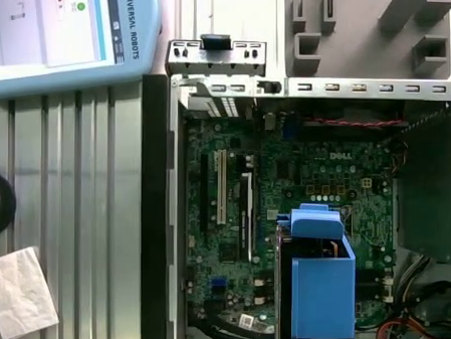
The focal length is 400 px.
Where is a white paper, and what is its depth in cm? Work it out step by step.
Pixel: (14, 280)
Endpoints: (6, 255), (31, 332)
Span in the image = √((31 - 6)² + (332 - 255)²) = 81 px
Actual span ≈ 9.5 cm
Depth = focal length · actual span / span in the image = 400 · 9.5 / 81 = 46.9 cm
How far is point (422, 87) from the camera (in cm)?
32.0
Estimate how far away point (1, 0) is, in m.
0.451
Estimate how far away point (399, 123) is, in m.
0.334
